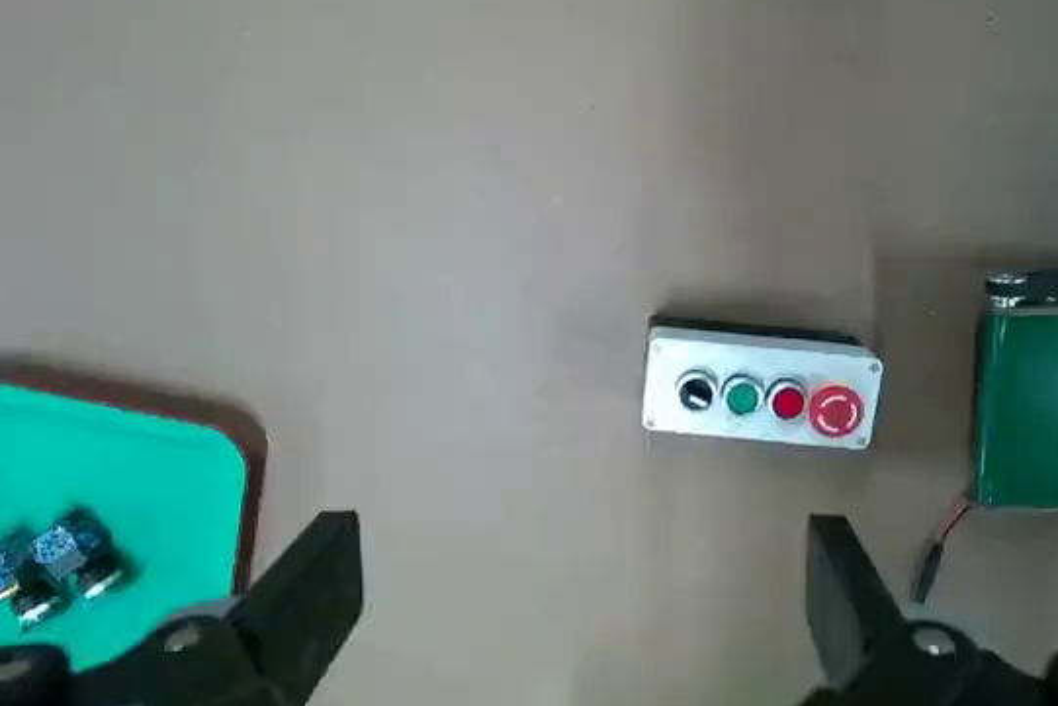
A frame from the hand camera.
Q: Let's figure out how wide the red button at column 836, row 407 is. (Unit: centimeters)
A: Just about 3.7 cm.
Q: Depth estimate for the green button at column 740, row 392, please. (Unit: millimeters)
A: 544 mm from the camera.
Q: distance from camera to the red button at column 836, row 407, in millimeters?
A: I'd say 536 mm.
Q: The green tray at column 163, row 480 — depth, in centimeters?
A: The camera is 61.8 cm from the green tray at column 163, row 480.
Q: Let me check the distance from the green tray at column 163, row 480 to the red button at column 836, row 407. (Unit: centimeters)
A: 54.0 cm
